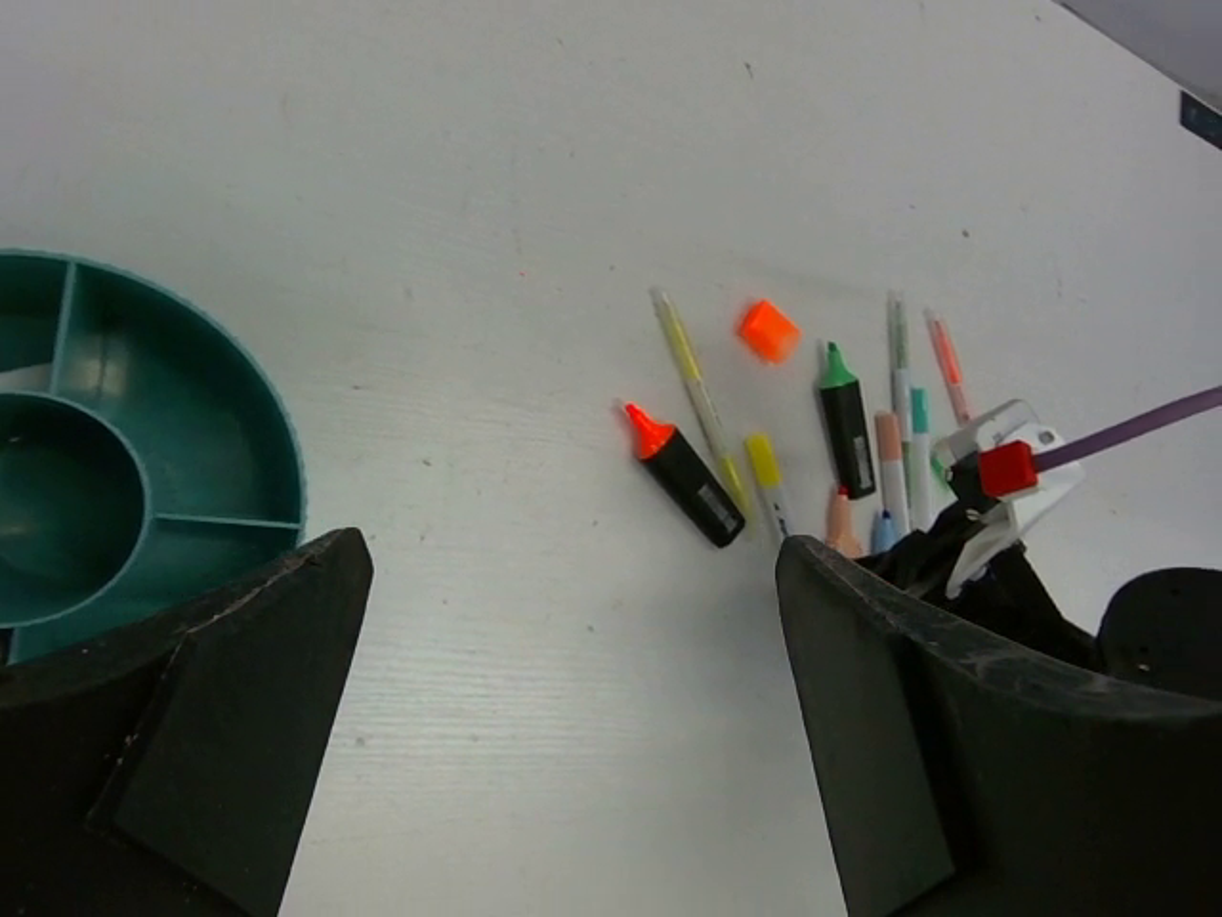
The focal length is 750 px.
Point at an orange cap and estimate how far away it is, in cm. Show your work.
Pixel: (766, 325)
Edges: (747, 310), (790, 354)
Size in pixels = sqrt((790 - 747)^2 + (354 - 310)^2) = 62 px
Real size ≈ 3.7 cm
Depth = focal length * real size / size in pixels = 750 * 3.7 / 62 = 44.8 cm
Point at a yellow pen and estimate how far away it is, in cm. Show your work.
Pixel: (673, 325)
Edges: (657, 288), (746, 516)
Size in pixels = sqrt((746 - 657)^2 + (516 - 288)^2) = 245 px
Real size ≈ 14.1 cm
Depth = focal length * real size / size in pixels = 750 * 14.1 / 245 = 43.2 cm
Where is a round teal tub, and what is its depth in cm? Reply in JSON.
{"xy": [193, 430], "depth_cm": 27.8}
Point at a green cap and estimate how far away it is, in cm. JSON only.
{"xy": [837, 377], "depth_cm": 46.4}
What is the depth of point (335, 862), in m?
0.337
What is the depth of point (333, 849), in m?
0.337
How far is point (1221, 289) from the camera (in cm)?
69.2
